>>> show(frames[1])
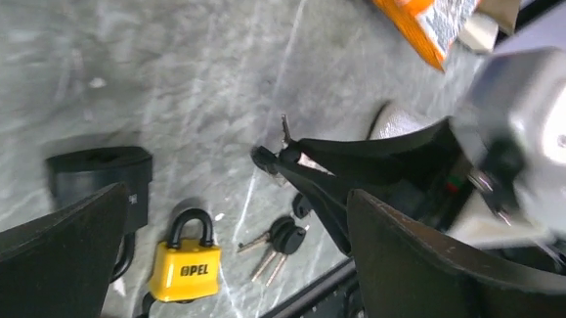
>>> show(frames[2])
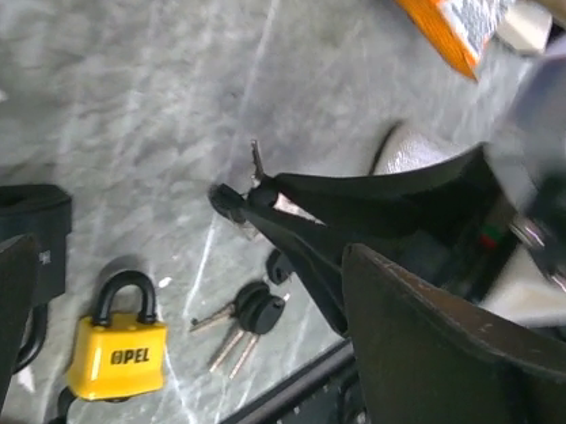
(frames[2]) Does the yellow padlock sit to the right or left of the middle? left
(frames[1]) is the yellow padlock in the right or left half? left
